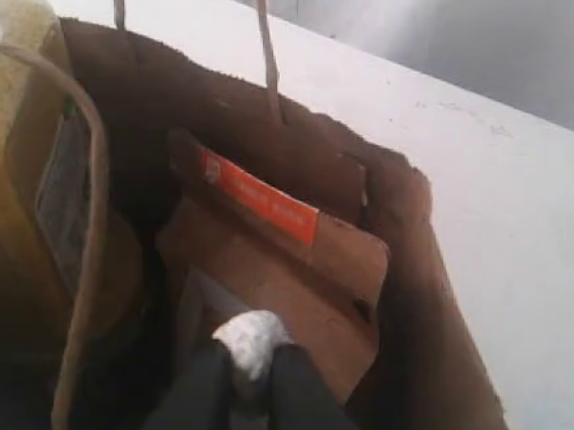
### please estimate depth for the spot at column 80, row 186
0.262m

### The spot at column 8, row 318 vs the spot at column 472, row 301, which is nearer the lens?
The spot at column 8, row 318

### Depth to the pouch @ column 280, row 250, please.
0.268m

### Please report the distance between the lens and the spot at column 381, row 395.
0.257m

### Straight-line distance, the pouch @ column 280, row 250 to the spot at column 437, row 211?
0.294m

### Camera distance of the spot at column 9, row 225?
0.204m

